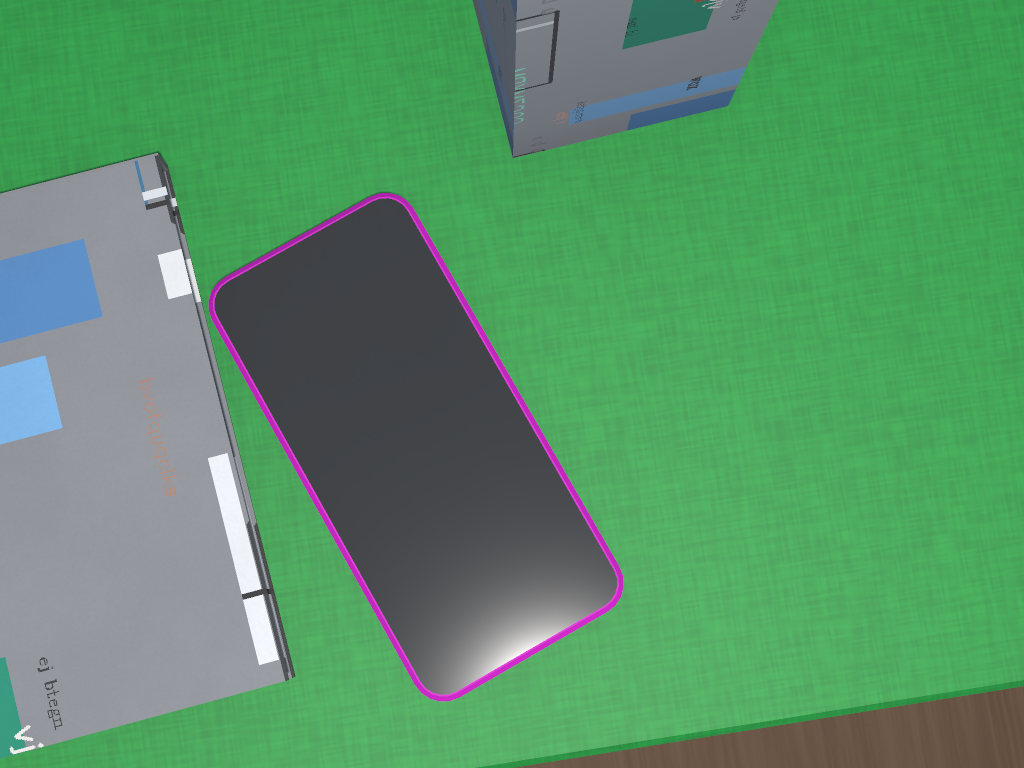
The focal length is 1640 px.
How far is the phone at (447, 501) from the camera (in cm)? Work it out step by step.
True size ≈ 14.2 cm
Opposite edges: (299, 236), (533, 654)
Size in the image = √((533 − 299)² + (654 − 236)²) = 479 px
Depth = focal length × true size ÷ size in the image = 1640 × 14.2 ÷ 479 = 48.6 cm
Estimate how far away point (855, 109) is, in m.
0.505
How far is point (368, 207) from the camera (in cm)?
49.2
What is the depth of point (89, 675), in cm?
46.8
